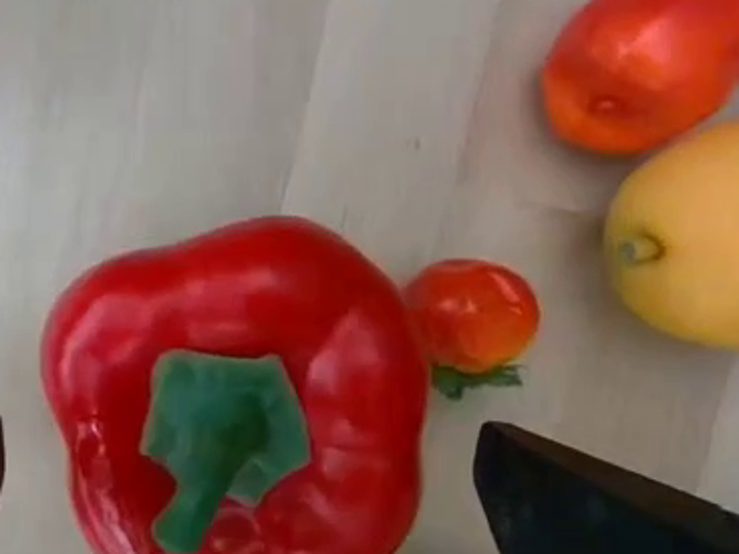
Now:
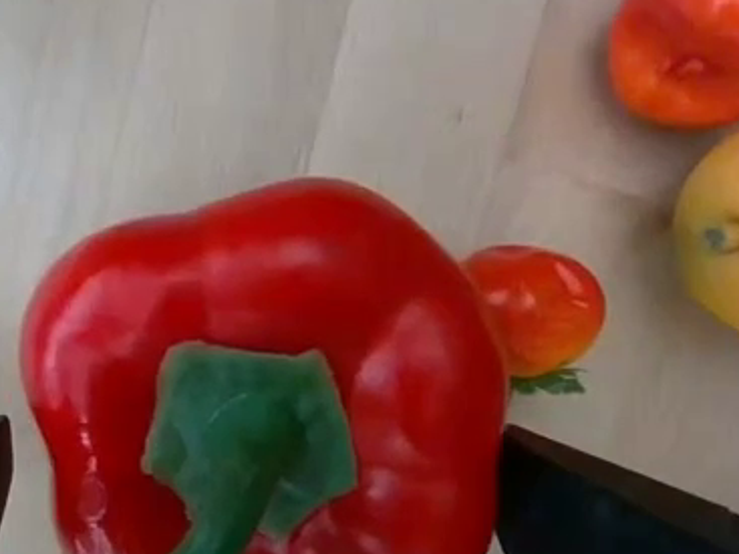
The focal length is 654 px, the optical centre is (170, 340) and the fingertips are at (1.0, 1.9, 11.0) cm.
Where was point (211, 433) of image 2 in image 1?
[193, 421]
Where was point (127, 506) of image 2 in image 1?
[129, 481]
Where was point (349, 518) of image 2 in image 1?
[305, 487]
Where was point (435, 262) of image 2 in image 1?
[373, 284]
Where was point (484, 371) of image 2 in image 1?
[409, 370]
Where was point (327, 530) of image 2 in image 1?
[288, 497]
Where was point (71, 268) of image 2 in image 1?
[80, 292]
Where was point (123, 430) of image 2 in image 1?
[125, 420]
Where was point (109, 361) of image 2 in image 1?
[112, 366]
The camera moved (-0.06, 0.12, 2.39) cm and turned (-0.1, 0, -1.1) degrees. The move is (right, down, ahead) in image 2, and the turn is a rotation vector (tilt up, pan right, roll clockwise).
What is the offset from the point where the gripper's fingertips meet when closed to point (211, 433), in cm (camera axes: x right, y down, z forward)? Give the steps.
In image 1: (193, 421)
Lens distortion: small, but the point shifts too little to triangulate reliably
Estimated depth ≈ 8.3 cm
Right of the camera = (x − centre x) × depth / focal length = (211 − 170) × 8.3 / 654 = 0.5 cm
Down from the camera = (y − centre y) × depth / focal length = (433 − 340) × 8.3 / 654 = 1.2 cm
Offset = (right, down, depth) − fingertips = (0.5, 1.2, 8.3) − (1.0, 1.9, 11.0) = (-0.5, -0.7, -2.7) cm
Between the fingers? maybe
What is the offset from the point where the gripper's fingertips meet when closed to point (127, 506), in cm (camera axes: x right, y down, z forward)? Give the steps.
In image 1: (129, 481)
Lens distortion: small
Corrected for the turn = (129, 481) rotated by (0.1, 0, 1.1) degrees = (126, 479)
Disparity in y = 479 − 506 = -27 px
Pixels from centre = 479 − 340 = 139 px
Depth = (focal length × move down − pixels from centre × move ahead) / disparity = (654 × 0.12 − 139 × 2.39) / (-27) = (78.48 − 332.21) / (-27) = -253.73 / (-27) = 9.4 cm
Right of the camera = (x − centre x) × depth / focal length = (127 − 170) × 9.4 / 654 = -0.6 cm
Down from the camera = (y − centre y) × depth / focal length = (506 − 340) × 9.4 / 654 = 2.4 cm
Offset = (right, down, depth) − fingertips = (-0.6, 2.4, 9.4) − (1.0, 1.9, 11.0) = (-1.6, 0.5, -1.6) cm
Between the fingers? yes
